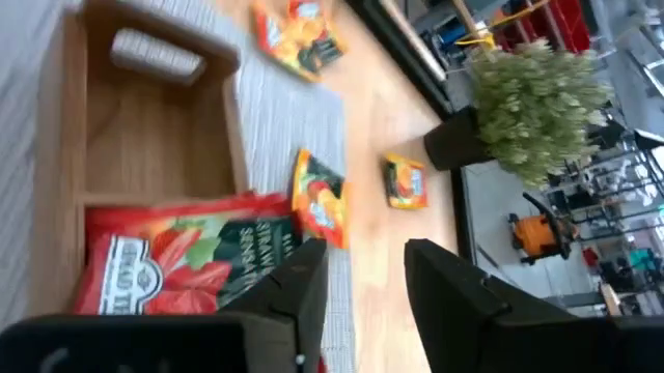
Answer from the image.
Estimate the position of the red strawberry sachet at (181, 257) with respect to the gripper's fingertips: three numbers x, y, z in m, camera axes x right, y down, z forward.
(-0.065, 0.006, 0.011)
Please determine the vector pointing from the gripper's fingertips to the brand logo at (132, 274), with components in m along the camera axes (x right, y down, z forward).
(-0.078, 0.010, 0.003)
